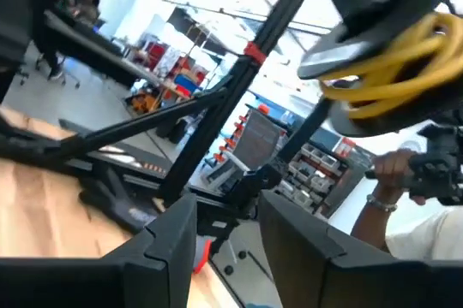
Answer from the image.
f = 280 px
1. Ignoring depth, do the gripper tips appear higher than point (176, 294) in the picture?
Yes.
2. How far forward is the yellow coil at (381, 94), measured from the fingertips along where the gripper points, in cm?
About 1.8 cm.
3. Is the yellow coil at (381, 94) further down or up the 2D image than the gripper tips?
In the 2D image, the yellow coil at (381, 94) appears further up.
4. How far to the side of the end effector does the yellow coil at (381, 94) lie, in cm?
I'd say 6.4 cm to the right.
